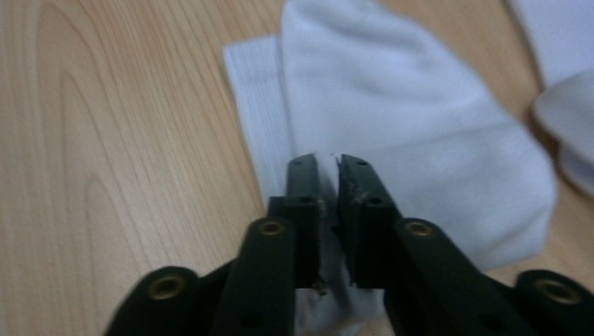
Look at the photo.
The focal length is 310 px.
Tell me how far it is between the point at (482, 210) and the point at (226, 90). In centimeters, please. 10.9 centimetres
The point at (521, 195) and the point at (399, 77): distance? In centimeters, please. 6.1 centimetres
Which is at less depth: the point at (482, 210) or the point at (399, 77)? the point at (482, 210)
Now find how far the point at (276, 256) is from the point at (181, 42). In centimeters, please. 11.7 centimetres
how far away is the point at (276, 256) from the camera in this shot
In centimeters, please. 6.2 centimetres
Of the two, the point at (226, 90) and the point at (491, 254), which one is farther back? the point at (226, 90)
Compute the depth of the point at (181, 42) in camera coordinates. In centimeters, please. 13.8 centimetres
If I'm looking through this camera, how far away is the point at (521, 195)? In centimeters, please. 10.3 centimetres
